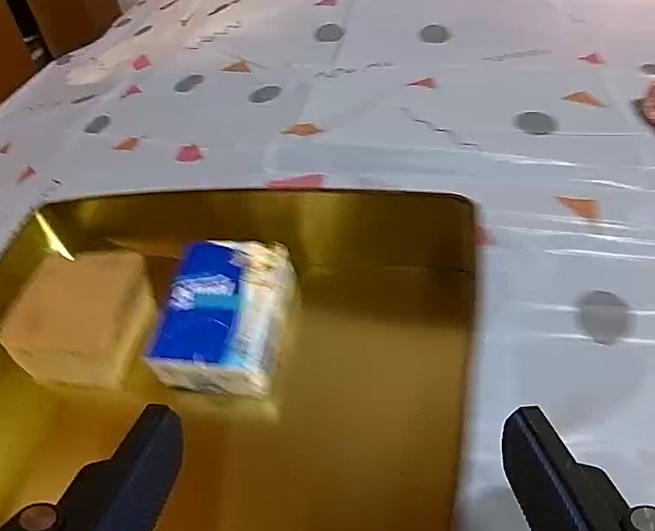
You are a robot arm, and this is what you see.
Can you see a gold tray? yes
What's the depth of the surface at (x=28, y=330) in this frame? 23.5 centimeters
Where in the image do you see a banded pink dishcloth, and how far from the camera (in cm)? This photo doesn't show any banded pink dishcloth.
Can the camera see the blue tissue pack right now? yes
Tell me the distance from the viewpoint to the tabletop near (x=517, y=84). 38.3 centimeters
